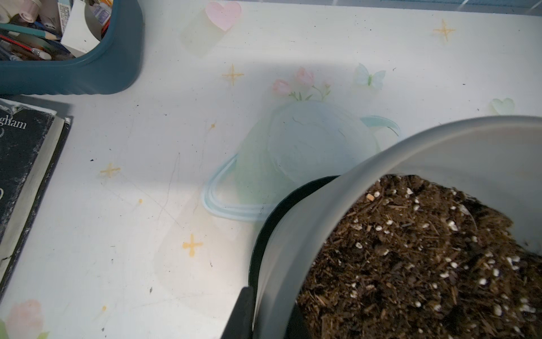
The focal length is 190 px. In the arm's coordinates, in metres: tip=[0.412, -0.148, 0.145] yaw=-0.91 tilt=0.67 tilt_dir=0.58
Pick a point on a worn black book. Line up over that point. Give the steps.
Worn black book: at (40, 136)
Going straight down, the gripper lands at: (258, 251)
Gap right in the image ≈ -0.249 m
Gap up in the image ≈ 0.124 m
Image right, in the arm's axes = (cos(yaw), sin(yaw)) = (cos(-0.91), sin(-0.91)) = (0.614, -0.790)
Image up, in the arm's axes = (-sin(yaw), cos(yaw)) = (0.790, 0.614)
Move = gap right × image right + gap up × image up = -0.249 × (0.614, -0.790) + 0.124 × (0.790, 0.614) = (-0.055, 0.273) m
New position = tip + move = (0.412, -0.148) + (-0.055, 0.273) = (0.357, 0.125) m
Distance to move = √((-0.055)² + 0.273²) = 0.278 m
Already lined up (within 0.02 m)? 0.278 ≥ 0.02, so no
